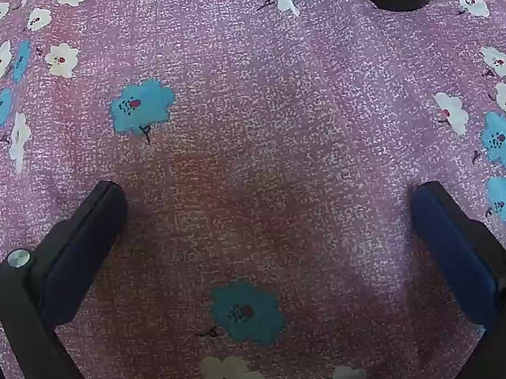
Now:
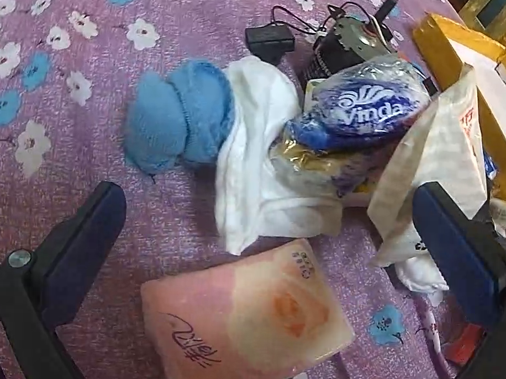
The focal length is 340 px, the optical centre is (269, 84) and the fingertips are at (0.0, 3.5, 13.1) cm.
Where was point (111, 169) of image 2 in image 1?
[99, 141]
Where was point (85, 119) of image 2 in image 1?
[72, 91]
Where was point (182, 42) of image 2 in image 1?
out of view
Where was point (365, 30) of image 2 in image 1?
out of view
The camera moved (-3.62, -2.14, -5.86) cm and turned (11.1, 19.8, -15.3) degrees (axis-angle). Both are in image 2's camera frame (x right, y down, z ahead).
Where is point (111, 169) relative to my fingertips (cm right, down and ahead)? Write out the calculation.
In image 1: (99, 141)
Lens distortion: noticeable, but triangulation still works here
Corrected for the turn = (99, 141) rotated by (-11.1, -19.8, 15.3) degrees = (-126, 156)
Disparity in x = -126 - 111 = -237 px
Pixels from centre = -126 - 269 = -395 px
Depth = (focal length · move right - pixels from centre · move ahead) / disparity = (340 · (-3.62) - (-395) · (-5.86)) / (-237) = (-1230.8 - 2314.7) / (-237) = -3545.5 / (-237) = 15.0 cm
Right of the camera ≈ -7.8 cm
Down from the camera ≈ 4.1 cm
From the fingertips = (right, down, depth) - fingertips = (-7.8, 4.1, 15.0) - (0.0, 3.5, 13.1) = (-7.8, 0.6, 1.9) cm
Would closing now pinch that exact spot? no
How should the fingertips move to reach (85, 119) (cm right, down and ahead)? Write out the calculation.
In image 1: (72, 91)
Lens distortion: noticeable, but triangulation still works here
Corrected for the turn = (72, 91) rotated by (-11.1, -19.8, 15.3) degrees = (-139, 81)
Disparity in x = -139 - 85 = -224 px
Pixels from centre = -139 - 269 = -408 px
Depth = (focal length · move right - pixels from centre · move ahead) / disparity = (340 · (-3.62) - (-408) · (-5.86)) / (-224) = (-1230.8 - 2390.88) / (-224) = -3621.68 / (-224) = 16.2 cm
Right of the camera ≈ -9.8 cm
Down from the camera ≈ 1.8 cm
From the fingertips = (right, down, depth) - fingertips = (-9.8, 1.8, 16.2) - (0.0, 3.5, 13.1) = (-9.8, -1.7, 3.1) cm
Would closing now pinch that exact spot? no
